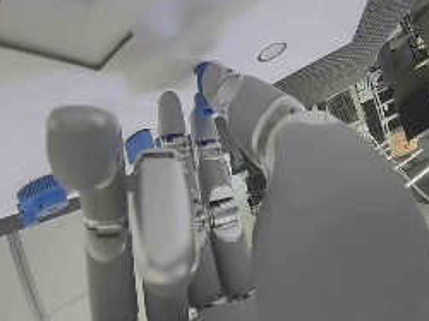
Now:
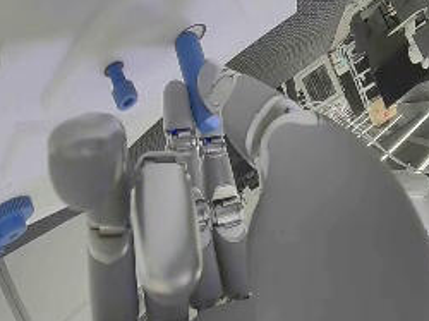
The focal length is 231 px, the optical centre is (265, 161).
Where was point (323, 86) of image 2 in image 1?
[346, 111]
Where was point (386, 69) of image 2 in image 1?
[410, 102]
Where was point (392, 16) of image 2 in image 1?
[420, 49]
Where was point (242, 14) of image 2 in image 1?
[313, 38]
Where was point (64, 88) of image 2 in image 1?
[151, 74]
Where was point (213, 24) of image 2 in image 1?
[289, 44]
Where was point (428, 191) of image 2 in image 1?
out of view
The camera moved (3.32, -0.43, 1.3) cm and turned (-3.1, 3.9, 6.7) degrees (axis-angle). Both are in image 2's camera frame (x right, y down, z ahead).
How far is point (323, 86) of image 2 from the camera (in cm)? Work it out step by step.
In image 1: (346, 111)
Lens distortion: too large to triangulate
Depth by eye ≈ 282.5 cm
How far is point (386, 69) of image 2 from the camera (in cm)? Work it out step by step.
In image 1: (410, 102)
Lens distortion: too large to triangulate
Depth by eye ≈ 315.6 cm
